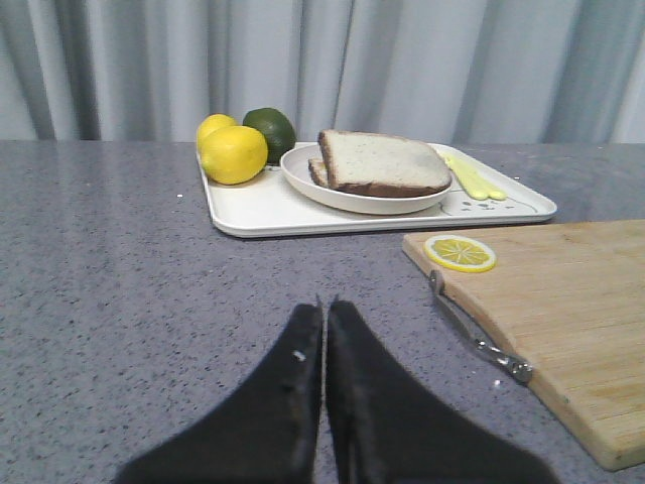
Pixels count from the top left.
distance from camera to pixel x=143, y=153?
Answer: 25.1 in.
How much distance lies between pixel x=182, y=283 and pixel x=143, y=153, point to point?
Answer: 12.7 in.
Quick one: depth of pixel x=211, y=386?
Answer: 11.0 in.
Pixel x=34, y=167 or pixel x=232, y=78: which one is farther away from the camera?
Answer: Pixel x=232, y=78.
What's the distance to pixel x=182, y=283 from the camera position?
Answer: 14.6 in.
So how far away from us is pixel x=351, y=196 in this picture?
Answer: 18.7 in.
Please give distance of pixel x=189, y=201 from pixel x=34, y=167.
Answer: 7.7 in.
